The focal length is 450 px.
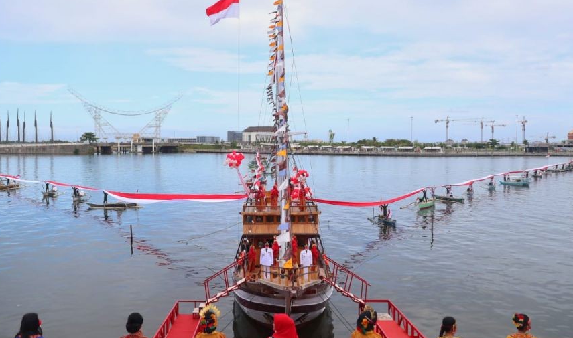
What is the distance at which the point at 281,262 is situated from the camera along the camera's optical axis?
782 inches

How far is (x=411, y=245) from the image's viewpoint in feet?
136

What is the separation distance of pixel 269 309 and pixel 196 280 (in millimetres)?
12072

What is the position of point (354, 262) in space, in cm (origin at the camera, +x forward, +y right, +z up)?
(3572, 544, -745)

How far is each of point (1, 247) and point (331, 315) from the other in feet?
104

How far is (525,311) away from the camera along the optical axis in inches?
987

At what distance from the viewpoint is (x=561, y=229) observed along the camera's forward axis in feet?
157

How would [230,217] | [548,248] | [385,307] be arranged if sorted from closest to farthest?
[385,307] → [548,248] → [230,217]

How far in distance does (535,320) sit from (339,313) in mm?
10397

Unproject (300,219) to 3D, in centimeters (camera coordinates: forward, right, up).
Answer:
(2613, 82, -296)

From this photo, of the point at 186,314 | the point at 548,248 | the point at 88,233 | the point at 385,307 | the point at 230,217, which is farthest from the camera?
the point at 230,217

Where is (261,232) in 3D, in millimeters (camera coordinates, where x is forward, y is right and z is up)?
(24477, -1378, -3456)

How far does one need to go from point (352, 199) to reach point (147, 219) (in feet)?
105

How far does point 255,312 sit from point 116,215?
41.8 metres

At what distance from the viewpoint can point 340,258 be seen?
37.2 metres

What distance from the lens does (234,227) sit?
5021 cm

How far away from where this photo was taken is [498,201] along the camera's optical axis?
71.0 m

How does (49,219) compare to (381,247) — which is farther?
(49,219)

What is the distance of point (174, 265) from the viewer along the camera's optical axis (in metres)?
34.7

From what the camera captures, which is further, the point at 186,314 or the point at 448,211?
the point at 448,211

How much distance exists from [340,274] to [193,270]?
1092cm

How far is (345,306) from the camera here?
1030 inches

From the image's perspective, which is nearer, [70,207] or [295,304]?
[295,304]
